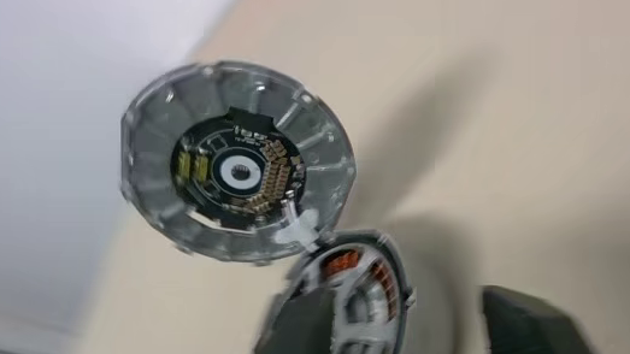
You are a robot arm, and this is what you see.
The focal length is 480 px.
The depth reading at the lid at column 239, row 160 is 7.4 in.
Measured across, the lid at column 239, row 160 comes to 3.5 in.
